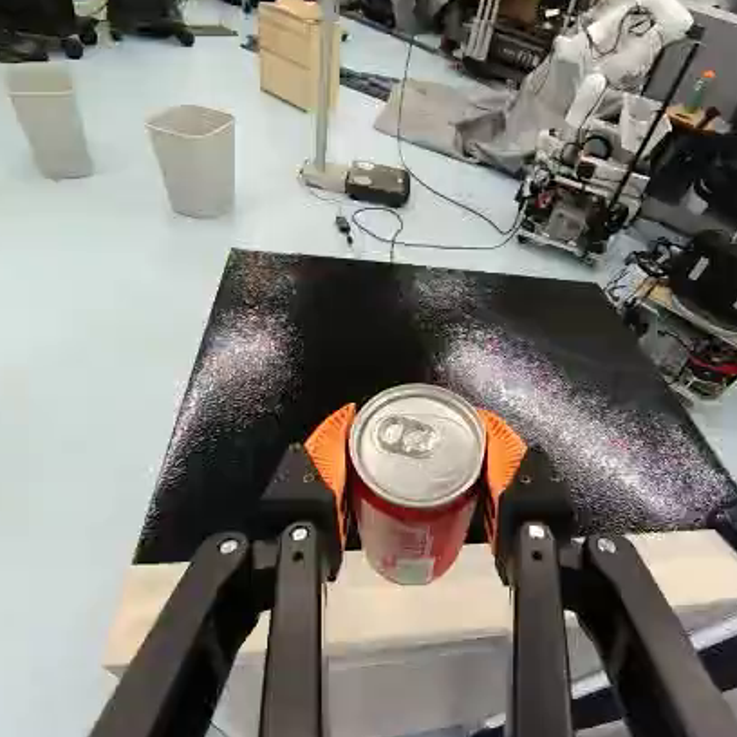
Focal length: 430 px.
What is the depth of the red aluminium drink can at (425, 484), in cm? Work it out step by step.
True span ≈ 4.1 cm
Endpoints: (356, 484), (474, 484)
Span in the image = 474 - 356 = 118 px
Depth = focal length * true span / span in the image = 430 * 4.1 / 118 = 14.9 cm
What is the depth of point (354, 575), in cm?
26.5
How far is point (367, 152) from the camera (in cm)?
279.8
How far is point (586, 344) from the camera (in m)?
0.482
